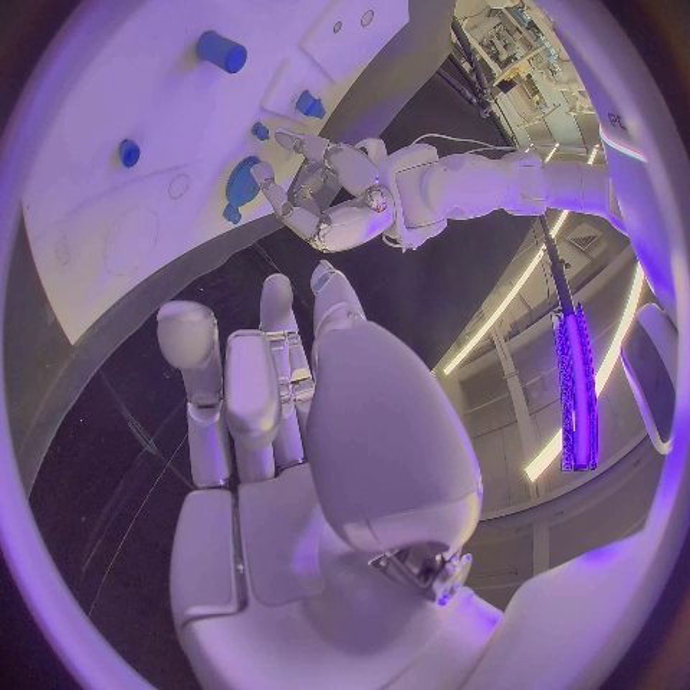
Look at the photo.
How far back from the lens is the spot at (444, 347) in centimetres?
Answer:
120.0 centimeters
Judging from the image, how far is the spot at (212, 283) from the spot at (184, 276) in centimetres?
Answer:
54.7 centimeters
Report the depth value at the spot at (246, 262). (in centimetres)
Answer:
86.6 centimeters
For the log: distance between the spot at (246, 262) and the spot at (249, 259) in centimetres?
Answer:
2.7 centimeters
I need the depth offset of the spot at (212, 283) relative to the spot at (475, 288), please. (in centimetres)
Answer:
-40.2 centimeters
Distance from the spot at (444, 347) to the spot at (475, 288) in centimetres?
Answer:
38.6 centimeters
